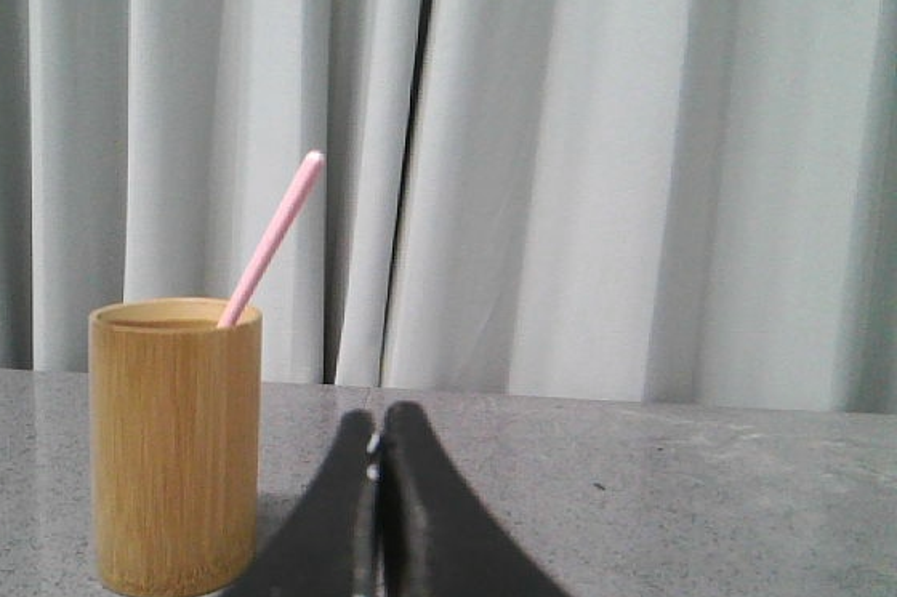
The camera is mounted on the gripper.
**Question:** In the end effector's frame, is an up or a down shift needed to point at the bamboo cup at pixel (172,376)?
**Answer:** Down

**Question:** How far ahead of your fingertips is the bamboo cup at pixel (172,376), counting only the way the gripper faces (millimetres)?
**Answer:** 216 millimetres

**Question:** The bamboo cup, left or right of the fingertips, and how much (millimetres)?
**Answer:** Left by 98 millimetres

